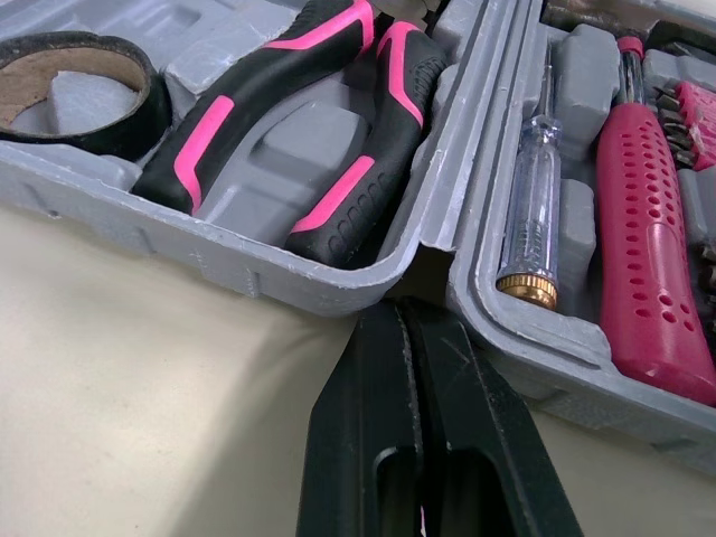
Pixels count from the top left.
<question>Tell me the distance from the viewpoint to pixel (128, 79).</question>
<answer>0.12 metres.</answer>
<question>In this picture, how far from the camera is pixel (604, 30)?</question>
<answer>0.17 metres.</answer>
<question>Tell me the distance between pixel (533, 235) and pixel (21, 186).</question>
<answer>0.11 metres.</answer>
<question>Give the depth of pixel (170, 380) relative to the camera.</question>
<answer>0.09 metres.</answer>
<question>How far is pixel (21, 186) from me, looking through this camera?</question>
<answer>0.09 metres.</answer>
<question>quick q: pixel (94, 94) under 0.07 metres from the cam? Answer yes or no.</question>
<answer>No.</answer>
